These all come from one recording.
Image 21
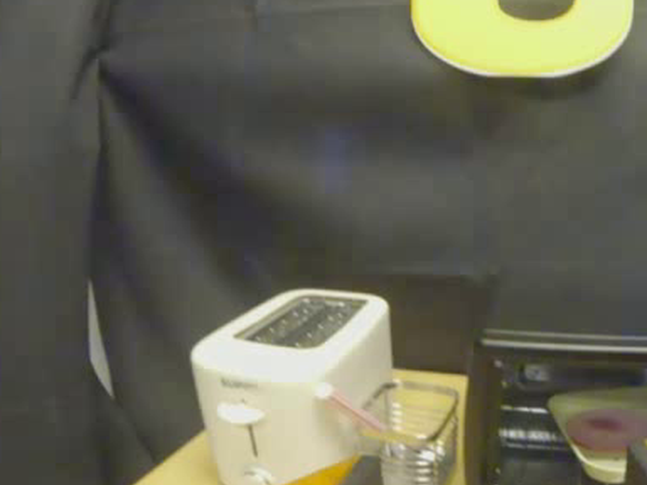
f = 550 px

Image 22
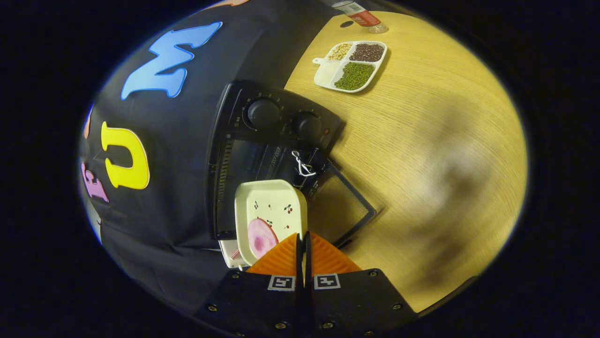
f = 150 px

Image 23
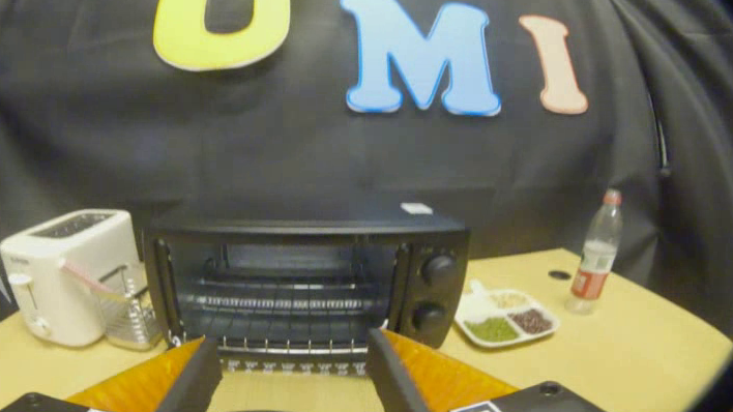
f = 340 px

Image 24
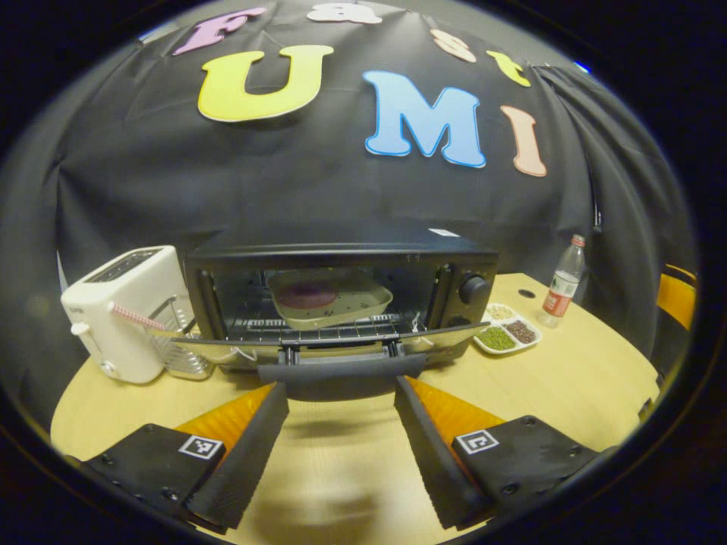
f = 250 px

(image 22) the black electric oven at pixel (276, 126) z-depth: 175 millimetres
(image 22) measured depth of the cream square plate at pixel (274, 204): 180 millimetres
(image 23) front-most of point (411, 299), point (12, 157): point (411, 299)
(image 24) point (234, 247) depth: 220 millimetres
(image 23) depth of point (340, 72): 626 millimetres
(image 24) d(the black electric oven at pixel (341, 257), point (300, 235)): 87 millimetres
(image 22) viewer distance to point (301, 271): 76 millimetres
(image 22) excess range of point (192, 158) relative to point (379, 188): 286 millimetres
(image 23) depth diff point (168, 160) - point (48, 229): 255 millimetres
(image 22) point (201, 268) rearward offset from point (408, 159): 590 millimetres
